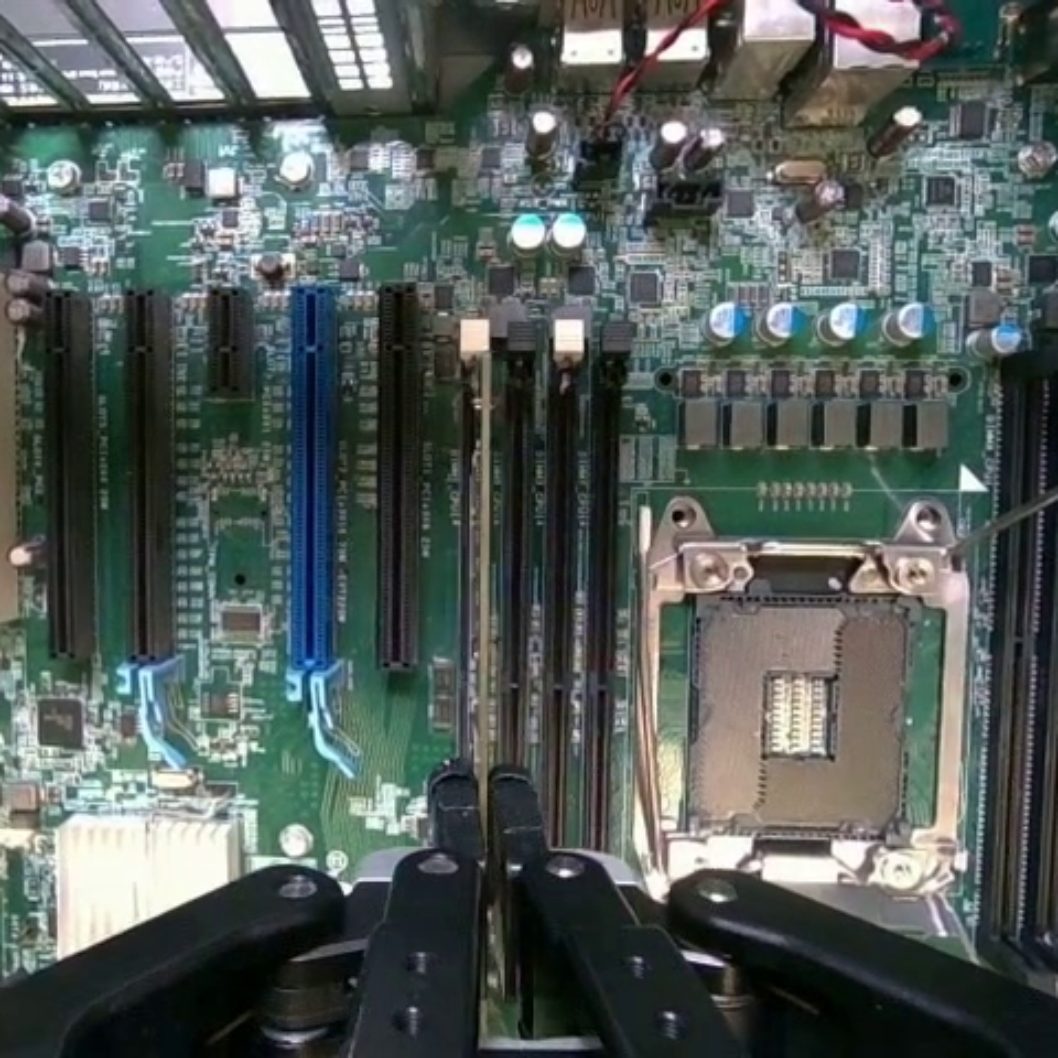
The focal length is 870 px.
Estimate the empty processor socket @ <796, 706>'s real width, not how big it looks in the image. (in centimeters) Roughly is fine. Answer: Approx. 5 cm.
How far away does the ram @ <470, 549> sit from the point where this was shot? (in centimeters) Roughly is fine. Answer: Approx. 21 cm.
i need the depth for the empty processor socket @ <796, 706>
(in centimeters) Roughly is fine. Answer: Approx. 21 cm.
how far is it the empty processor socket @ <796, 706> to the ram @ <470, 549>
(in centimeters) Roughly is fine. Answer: Approx. 9 cm.
